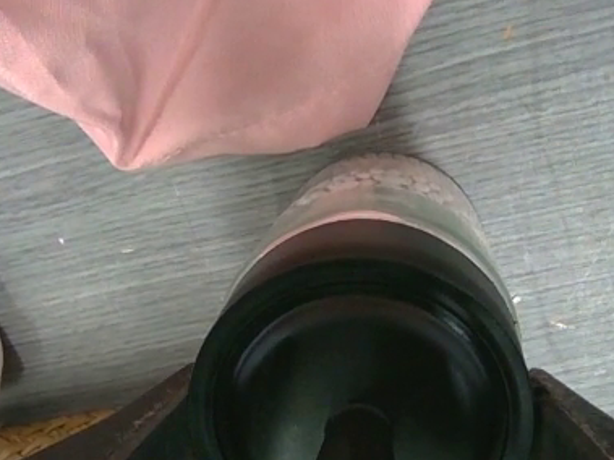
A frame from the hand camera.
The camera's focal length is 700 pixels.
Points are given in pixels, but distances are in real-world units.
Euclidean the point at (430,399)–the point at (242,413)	3 centimeters
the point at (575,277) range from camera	22 centimeters
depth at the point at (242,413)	12 centimeters
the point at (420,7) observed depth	19 centimeters
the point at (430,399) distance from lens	11 centimeters
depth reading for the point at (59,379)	25 centimeters
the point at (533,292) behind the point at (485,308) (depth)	11 centimeters
